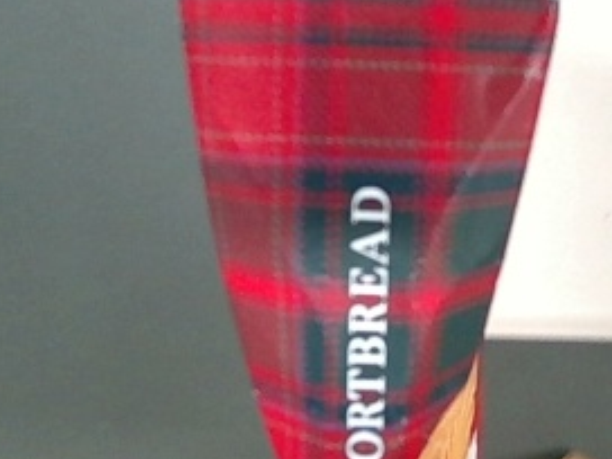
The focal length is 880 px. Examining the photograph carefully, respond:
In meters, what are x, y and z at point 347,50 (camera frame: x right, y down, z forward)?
(0.005, -0.019, 0.092)

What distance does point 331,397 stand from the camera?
0.340 ft

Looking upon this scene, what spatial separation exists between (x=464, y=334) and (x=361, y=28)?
39 millimetres

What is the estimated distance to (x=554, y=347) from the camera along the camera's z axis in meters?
0.425

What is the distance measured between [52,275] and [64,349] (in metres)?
0.040

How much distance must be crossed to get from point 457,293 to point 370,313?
11 millimetres

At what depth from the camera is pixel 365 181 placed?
9.6 centimetres

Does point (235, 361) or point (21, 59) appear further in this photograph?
point (235, 361)

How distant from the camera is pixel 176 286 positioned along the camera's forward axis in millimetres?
432

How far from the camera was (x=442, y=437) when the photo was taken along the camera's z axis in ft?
0.381

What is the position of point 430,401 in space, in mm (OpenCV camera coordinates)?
(15, 21, 106)

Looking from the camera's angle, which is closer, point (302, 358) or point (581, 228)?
point (302, 358)

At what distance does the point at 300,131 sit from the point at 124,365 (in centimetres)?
37.3

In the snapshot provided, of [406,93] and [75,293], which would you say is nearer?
[406,93]

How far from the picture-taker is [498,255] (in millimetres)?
104

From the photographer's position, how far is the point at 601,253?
404 mm

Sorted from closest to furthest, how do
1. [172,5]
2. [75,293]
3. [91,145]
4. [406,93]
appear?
[406,93] < [172,5] < [91,145] < [75,293]

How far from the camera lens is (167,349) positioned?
1.459 feet

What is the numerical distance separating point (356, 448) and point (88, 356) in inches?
14.29

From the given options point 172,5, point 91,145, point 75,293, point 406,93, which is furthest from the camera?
point 75,293

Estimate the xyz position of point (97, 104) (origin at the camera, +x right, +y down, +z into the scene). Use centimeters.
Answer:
(-9.0, -5.5, 40.3)

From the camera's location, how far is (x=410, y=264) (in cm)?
9.8
